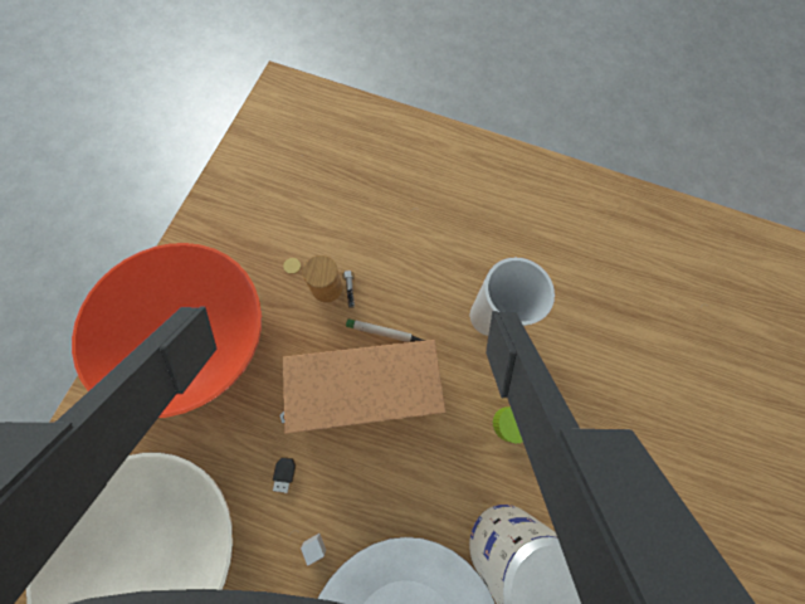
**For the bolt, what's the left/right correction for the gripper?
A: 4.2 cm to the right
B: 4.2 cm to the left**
B: 4.2 cm to the left

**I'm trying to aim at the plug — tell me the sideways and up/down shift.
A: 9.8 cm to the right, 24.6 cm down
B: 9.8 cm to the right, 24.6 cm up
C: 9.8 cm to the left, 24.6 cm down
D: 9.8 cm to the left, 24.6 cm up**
C: 9.8 cm to the left, 24.6 cm down

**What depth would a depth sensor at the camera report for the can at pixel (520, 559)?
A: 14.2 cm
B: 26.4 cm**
B: 26.4 cm

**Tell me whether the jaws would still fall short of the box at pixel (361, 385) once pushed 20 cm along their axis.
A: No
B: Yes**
A: No

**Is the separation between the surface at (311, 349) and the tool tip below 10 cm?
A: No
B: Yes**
A: No

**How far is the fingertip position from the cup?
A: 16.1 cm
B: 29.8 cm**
B: 29.8 cm

